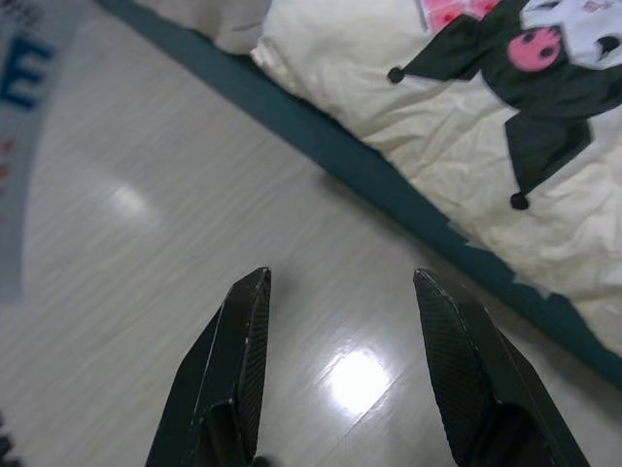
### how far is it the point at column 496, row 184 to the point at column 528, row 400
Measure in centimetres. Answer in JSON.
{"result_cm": 34.2}

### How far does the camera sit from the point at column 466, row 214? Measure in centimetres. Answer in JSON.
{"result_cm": 39.9}

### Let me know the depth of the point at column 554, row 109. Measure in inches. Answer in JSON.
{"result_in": 13.4}

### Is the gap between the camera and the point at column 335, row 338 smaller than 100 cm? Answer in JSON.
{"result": true}

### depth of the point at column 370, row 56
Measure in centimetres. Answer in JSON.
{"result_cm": 42.2}

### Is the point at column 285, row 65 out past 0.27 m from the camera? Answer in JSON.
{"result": true}

